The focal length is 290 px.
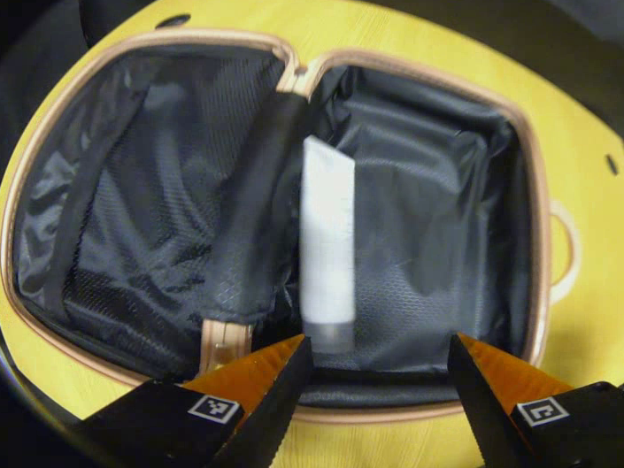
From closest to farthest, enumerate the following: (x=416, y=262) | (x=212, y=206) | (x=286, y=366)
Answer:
(x=286, y=366), (x=212, y=206), (x=416, y=262)

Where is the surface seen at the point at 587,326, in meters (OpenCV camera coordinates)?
(0.386, 0.169, 0.240)

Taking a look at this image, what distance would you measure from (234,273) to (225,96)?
15.1cm

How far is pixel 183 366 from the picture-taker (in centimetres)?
17.2

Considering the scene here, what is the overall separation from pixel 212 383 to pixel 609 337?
1.860 ft

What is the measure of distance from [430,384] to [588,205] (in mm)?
398

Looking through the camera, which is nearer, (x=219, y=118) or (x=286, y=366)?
(x=286, y=366)

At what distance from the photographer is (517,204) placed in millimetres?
191

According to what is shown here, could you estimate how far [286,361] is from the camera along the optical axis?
0.12 metres

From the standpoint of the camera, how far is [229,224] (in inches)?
6.34

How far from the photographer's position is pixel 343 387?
6.65 inches

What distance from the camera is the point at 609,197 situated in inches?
11.21

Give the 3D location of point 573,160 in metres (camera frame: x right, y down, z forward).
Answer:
(0.405, -0.136, 0.287)

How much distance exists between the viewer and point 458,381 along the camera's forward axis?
109mm

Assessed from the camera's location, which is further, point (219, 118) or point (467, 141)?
point (467, 141)

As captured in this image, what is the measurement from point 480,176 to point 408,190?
79mm

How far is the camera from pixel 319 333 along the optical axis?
7.48 inches
